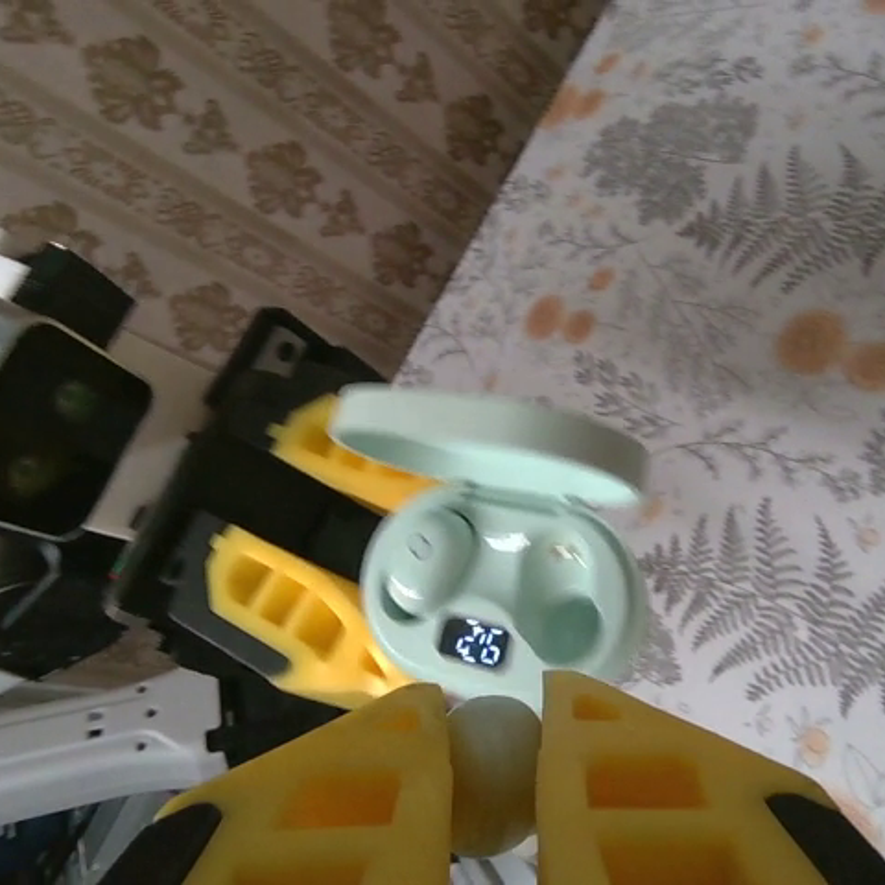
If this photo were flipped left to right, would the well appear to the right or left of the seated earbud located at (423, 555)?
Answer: left
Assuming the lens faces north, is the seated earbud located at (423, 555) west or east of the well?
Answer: west
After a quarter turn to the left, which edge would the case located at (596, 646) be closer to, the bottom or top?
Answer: top
